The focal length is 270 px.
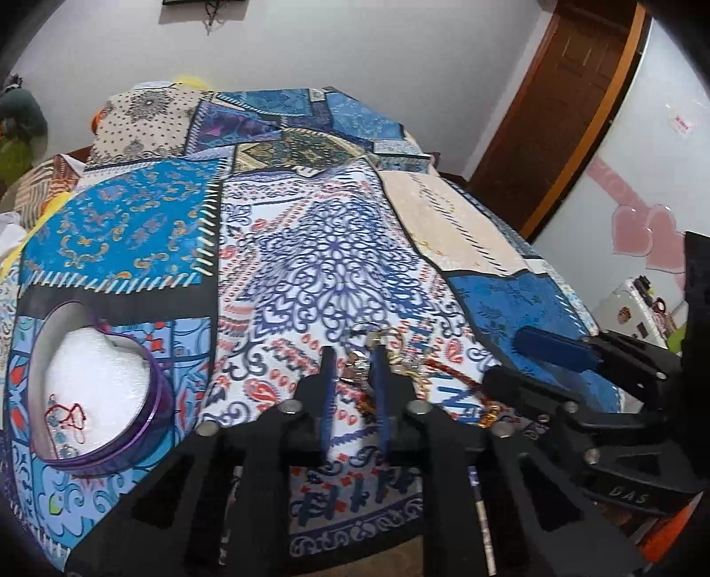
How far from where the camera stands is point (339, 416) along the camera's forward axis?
0.360 feet

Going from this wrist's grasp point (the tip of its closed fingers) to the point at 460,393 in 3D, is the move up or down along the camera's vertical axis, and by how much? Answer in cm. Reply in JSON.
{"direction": "down", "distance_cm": 2.0}

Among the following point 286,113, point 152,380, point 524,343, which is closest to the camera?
point 152,380

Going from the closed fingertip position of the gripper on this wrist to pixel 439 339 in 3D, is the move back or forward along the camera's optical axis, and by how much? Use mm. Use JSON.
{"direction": "forward", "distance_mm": 21}

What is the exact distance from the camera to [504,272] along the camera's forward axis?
0.249m

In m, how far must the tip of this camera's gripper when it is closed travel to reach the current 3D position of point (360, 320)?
0.023

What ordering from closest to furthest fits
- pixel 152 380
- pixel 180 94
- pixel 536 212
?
1. pixel 152 380
2. pixel 180 94
3. pixel 536 212

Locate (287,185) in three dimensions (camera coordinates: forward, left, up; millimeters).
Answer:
(260, 70, 103)

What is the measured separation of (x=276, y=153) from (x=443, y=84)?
1.629 meters

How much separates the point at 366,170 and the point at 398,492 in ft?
0.892

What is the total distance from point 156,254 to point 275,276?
11.5 cm

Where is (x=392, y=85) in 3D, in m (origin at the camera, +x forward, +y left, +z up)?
(1.277, -0.216, 1.176)

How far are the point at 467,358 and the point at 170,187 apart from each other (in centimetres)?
31.4

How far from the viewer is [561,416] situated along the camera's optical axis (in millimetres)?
77

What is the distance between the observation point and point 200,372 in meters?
0.134

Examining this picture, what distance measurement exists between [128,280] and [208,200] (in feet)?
0.348

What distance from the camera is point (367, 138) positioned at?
22.34 inches

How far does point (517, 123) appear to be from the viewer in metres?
1.469

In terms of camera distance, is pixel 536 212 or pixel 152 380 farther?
pixel 536 212

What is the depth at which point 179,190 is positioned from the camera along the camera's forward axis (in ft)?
0.743

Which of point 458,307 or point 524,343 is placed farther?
point 458,307

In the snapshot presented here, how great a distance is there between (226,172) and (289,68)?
1.191 m

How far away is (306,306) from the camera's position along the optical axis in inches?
5.51

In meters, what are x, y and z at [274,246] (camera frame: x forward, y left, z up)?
(0.196, 0.061, 0.030)

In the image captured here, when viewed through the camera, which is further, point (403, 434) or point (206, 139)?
point (206, 139)

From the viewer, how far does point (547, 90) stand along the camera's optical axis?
1139mm

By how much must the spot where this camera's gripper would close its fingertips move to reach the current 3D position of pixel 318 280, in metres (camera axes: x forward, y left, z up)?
(0.020, 0.021, 0.038)
